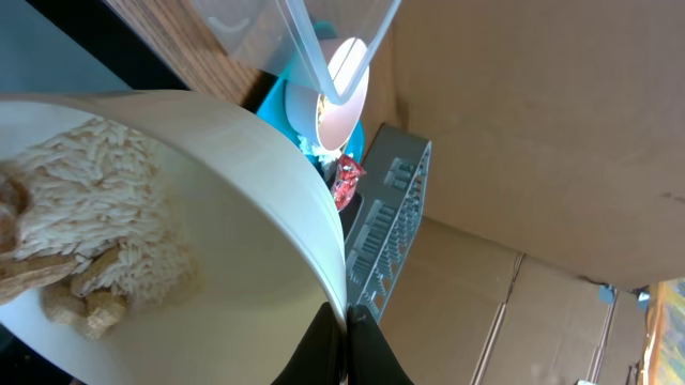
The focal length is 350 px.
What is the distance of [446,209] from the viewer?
1.170 meters

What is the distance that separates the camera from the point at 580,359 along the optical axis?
3.622 feet

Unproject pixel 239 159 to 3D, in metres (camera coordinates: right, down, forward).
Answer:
(-0.022, -0.007, 0.075)

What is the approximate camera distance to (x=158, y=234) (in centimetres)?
12.8

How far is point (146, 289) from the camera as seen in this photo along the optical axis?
13.2 centimetres

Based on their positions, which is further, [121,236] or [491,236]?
[491,236]

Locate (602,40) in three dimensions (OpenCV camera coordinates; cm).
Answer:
(32.6, -19.4, 43.4)

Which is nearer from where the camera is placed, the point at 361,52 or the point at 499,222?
the point at 361,52

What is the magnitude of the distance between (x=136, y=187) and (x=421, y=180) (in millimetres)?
789

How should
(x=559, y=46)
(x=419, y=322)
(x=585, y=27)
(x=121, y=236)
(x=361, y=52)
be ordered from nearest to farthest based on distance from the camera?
(x=121, y=236) → (x=361, y=52) → (x=585, y=27) → (x=559, y=46) → (x=419, y=322)

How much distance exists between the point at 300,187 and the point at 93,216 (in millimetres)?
77

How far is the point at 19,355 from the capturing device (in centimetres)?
18.9

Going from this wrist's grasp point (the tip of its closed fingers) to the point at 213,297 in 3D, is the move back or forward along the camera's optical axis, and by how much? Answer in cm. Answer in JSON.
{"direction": "forward", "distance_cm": 4.4}

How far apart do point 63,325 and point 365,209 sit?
538mm

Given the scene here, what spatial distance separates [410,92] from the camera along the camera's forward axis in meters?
0.703

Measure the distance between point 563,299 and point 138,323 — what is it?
1.357 meters

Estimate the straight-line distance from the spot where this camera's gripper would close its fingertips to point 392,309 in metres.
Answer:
1.216

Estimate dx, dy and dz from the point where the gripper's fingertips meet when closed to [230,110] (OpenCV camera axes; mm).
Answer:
(-30, -57, 0)

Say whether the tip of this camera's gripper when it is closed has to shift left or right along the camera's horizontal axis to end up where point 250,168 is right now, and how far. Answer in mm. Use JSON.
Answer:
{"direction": "left", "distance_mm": 19}

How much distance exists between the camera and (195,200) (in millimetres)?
124

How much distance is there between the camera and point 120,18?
5.71 inches

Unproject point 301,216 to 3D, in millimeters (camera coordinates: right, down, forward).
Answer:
(-10, 5, 80)

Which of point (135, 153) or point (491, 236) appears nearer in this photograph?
point (135, 153)

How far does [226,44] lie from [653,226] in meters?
0.913

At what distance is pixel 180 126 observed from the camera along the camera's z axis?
7.1 centimetres

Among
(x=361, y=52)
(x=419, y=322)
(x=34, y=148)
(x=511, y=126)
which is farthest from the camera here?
(x=419, y=322)

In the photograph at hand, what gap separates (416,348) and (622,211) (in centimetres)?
74.9
